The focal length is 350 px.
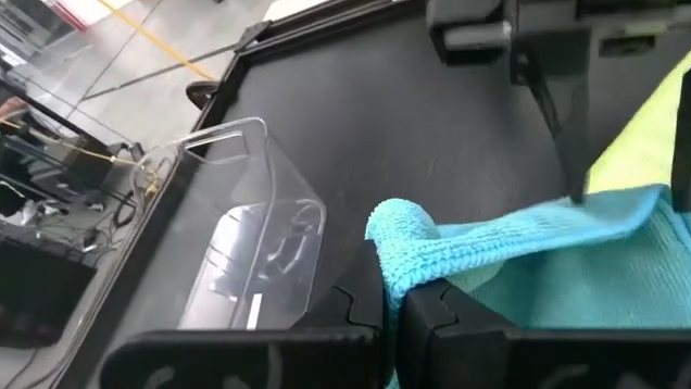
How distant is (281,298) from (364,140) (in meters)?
0.177

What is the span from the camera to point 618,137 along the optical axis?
0.241m

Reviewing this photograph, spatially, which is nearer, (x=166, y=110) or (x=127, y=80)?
(x=166, y=110)

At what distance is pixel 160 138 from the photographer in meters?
2.452

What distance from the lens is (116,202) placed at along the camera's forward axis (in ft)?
7.891

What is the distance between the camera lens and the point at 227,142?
1.031 ft

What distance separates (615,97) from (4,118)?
320.3cm

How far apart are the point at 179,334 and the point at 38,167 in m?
3.148

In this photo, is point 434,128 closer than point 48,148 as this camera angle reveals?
Yes

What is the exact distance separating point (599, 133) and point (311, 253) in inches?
9.79

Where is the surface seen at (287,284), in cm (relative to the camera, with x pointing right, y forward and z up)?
(-5.3, 31.8, -8.1)

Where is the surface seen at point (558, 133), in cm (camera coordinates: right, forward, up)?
(9.8, 15.9, 2.8)

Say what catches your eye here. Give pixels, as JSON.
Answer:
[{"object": "cloth", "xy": [510, 243]}]

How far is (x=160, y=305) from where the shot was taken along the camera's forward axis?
15.28 inches

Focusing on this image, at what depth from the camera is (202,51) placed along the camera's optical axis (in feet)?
9.443

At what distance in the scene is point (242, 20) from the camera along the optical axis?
284.0 cm

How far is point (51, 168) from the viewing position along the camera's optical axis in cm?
233.6

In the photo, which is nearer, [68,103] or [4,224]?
[4,224]
